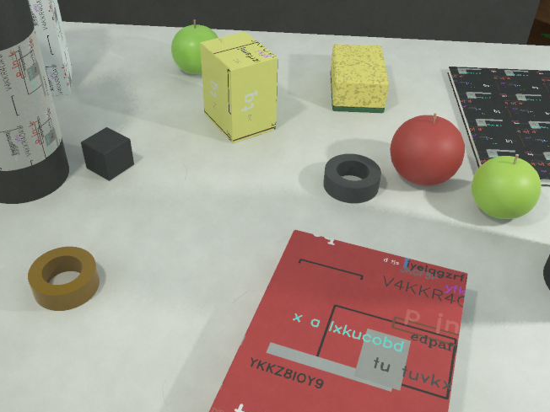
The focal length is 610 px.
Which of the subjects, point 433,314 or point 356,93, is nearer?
point 433,314

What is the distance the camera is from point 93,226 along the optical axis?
1.830 feet

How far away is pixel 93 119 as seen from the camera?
27.15 inches

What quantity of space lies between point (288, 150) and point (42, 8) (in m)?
0.308

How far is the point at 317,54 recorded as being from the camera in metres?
0.818

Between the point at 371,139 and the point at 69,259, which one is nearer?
the point at 69,259

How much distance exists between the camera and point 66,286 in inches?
18.84

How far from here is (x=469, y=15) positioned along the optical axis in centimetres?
104.4

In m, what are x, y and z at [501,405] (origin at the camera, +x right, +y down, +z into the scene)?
(0.158, 0.140, 0.433)

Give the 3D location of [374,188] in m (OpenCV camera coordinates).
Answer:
(0.095, -0.017, 0.588)

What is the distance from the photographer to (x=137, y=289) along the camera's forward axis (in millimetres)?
503

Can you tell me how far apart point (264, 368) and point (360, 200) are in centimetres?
22.7

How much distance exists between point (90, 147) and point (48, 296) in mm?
175

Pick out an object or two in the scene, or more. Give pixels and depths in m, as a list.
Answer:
- sponge (358, 78): 0.691 m
- cube (107, 153): 0.587 m

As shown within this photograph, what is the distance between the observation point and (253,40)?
2.131ft

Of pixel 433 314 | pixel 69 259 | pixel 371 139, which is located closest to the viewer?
pixel 433 314

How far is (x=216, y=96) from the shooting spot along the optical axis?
65.5 cm

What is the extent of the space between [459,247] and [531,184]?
0.084 m
